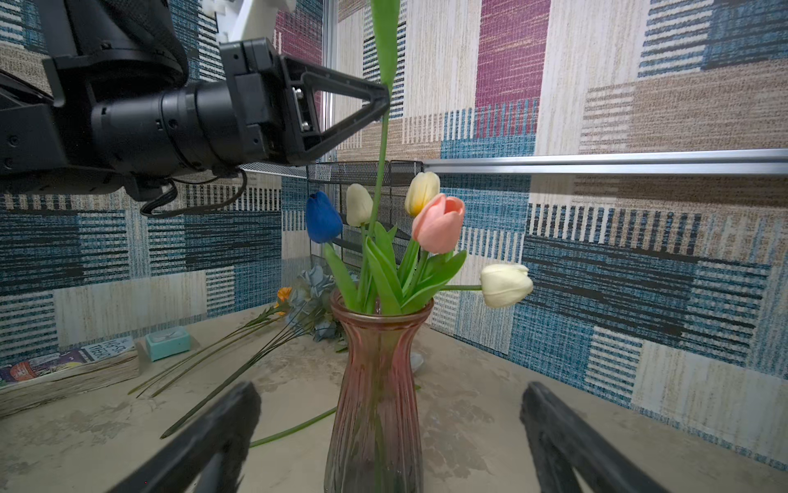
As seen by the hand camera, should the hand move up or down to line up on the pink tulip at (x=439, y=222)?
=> up
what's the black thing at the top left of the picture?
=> a robot arm with a gripper
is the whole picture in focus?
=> no, the dark gripper fingers at the bottom are blurry while the middle of the scene is fairly sharp.
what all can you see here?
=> a vase of tulips, some loose flowers, a stack of newspapers, a small teal box, a wire rack and a black robot arm on or around a table with patterned walls behind.
